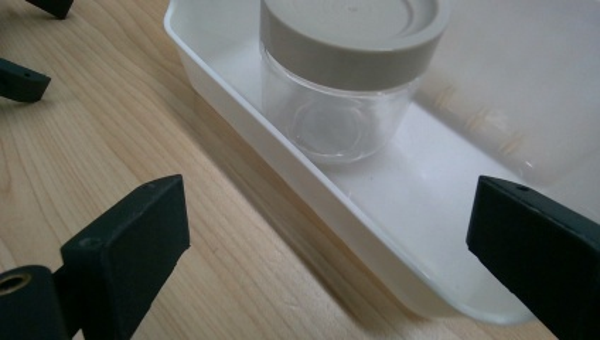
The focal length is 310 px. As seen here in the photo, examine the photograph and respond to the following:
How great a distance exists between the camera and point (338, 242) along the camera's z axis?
6.39 inches

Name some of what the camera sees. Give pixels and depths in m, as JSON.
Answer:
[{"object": "jar", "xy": [337, 118], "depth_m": 0.138}, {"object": "flat grey lid", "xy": [354, 33], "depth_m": 0.119}]

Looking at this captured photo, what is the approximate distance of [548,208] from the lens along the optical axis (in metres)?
0.071

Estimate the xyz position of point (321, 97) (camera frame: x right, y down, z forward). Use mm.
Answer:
(9, -30, 128)

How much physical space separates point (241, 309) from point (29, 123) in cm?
17.9

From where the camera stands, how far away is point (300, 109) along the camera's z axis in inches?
5.57

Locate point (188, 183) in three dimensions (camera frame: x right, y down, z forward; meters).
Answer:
(-0.063, 0.008, 0.176)

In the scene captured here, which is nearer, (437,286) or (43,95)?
(437,286)

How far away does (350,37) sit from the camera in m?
0.109

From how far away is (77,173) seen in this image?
176 mm

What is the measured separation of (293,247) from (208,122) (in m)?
0.100

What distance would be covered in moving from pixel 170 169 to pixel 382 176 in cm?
12.6

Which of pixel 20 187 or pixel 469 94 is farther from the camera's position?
pixel 469 94

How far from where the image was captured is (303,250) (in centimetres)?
15.9

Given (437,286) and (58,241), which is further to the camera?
(58,241)

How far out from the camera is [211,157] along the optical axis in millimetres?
186

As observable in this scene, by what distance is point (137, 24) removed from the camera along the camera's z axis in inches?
9.99

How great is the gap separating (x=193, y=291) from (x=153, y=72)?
0.161 m
